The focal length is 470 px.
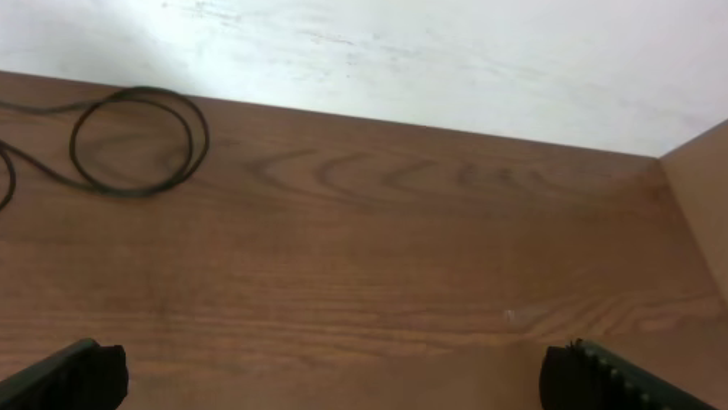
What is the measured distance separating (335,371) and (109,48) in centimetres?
44.5

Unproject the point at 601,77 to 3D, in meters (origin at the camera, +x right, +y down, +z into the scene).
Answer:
(0.358, -0.193, 0.725)

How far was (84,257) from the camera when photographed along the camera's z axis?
1.525 ft

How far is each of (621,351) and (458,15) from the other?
560 millimetres

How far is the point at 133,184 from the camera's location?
520mm

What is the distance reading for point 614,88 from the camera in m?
0.76

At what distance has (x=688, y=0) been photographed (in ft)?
1.99

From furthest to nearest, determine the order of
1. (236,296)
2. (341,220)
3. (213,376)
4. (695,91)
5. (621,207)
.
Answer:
(621,207) → (695,91) → (341,220) → (236,296) → (213,376)

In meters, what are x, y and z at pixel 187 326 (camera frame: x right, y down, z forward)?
(-0.185, 0.127, 0.481)

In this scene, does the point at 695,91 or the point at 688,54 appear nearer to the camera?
the point at 688,54

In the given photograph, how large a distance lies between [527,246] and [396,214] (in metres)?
0.23

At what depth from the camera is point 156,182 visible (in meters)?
0.53

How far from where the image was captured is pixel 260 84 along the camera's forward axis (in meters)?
0.61

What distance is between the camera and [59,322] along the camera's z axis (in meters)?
0.43

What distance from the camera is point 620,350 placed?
2.421 ft

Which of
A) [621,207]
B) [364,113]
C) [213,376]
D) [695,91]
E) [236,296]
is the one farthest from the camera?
[621,207]

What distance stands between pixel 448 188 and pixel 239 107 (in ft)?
1.09

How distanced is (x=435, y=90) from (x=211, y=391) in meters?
0.49

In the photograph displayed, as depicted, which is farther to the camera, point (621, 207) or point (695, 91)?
point (621, 207)

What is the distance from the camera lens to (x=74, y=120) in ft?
1.71

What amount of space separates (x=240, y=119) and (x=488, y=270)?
41.1 centimetres

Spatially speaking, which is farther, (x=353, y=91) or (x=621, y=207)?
(x=621, y=207)

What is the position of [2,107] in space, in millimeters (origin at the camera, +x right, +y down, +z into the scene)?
(-400, -108, 490)
